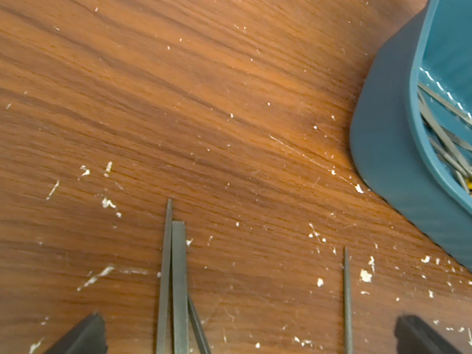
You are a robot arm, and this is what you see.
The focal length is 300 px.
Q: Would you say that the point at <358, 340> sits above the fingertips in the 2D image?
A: no
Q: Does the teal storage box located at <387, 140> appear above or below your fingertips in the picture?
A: above
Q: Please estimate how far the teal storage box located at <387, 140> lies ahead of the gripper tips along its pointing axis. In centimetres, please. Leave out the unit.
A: 10
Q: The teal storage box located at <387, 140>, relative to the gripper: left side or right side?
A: right
